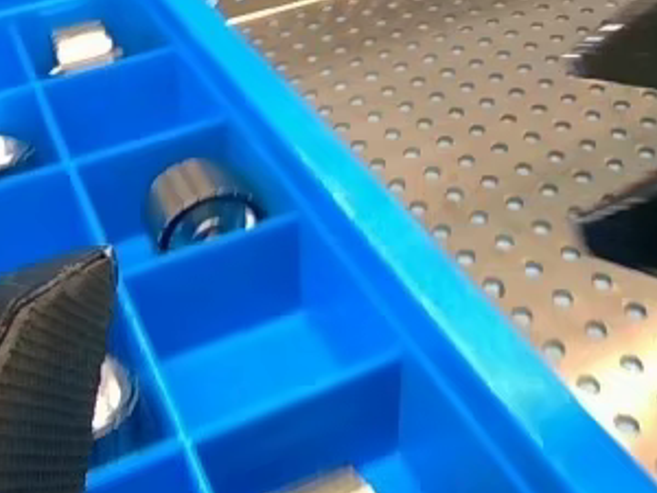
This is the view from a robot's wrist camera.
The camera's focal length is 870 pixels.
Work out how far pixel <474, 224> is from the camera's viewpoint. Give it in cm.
29.6 centimeters, roughly.
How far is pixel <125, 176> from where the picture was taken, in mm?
The depth is 257 millimeters.
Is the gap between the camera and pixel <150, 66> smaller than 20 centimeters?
no
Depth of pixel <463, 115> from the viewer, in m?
About 0.351 meters.
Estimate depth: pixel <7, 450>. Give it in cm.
Roughly 7.4 centimeters.
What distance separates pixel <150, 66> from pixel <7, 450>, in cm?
Roughly 23.5 centimeters.
